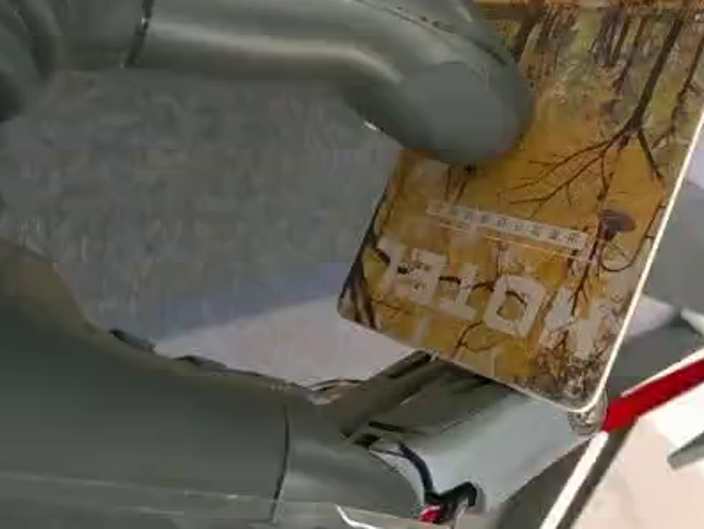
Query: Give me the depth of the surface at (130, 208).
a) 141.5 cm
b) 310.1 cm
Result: a
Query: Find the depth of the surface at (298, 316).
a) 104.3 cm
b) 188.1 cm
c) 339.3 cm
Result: b
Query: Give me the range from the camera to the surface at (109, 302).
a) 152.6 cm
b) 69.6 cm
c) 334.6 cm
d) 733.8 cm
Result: a
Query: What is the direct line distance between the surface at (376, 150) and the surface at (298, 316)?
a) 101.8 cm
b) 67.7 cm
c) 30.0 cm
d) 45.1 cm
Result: d
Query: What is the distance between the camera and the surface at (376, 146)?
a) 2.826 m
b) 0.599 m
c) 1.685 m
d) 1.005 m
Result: c
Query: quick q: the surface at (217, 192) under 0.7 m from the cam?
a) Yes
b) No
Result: b
